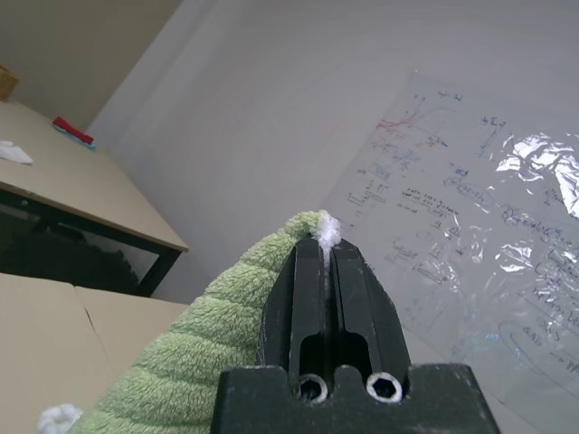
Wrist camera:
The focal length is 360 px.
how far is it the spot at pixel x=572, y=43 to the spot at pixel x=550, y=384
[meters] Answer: approx 1.13 meters
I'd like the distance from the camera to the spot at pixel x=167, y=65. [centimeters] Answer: The spot at pixel x=167, y=65 sits about 222 centimeters away.
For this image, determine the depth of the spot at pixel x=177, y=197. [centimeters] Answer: 190 centimeters, roughly.
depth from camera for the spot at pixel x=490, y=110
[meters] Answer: I'd estimate 1.27 meters.
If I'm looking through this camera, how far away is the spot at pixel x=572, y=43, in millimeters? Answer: Roughly 1213 millimeters.
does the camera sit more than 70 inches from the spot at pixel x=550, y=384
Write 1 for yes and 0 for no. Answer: 0
